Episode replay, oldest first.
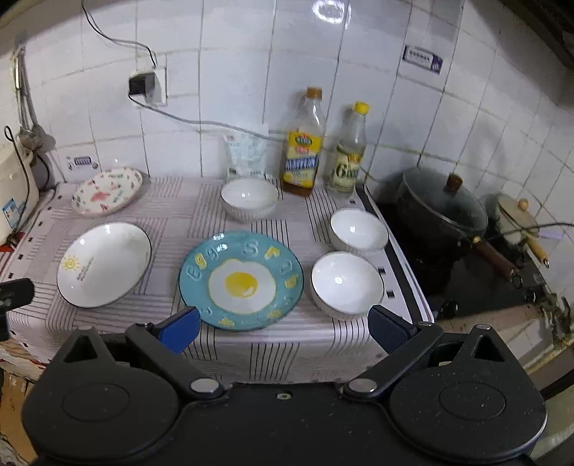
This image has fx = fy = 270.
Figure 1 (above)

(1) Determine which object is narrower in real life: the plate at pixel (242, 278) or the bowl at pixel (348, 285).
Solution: The bowl
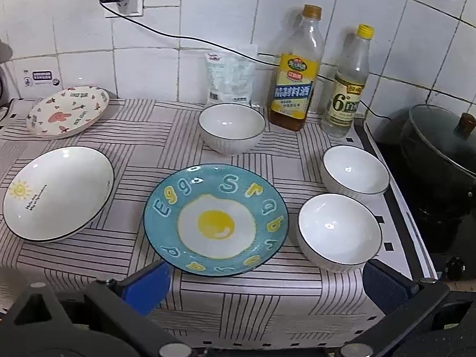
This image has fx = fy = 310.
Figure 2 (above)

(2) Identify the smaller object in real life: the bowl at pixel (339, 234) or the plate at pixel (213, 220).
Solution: The bowl
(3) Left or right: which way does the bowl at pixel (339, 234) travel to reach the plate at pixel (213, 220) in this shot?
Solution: Left
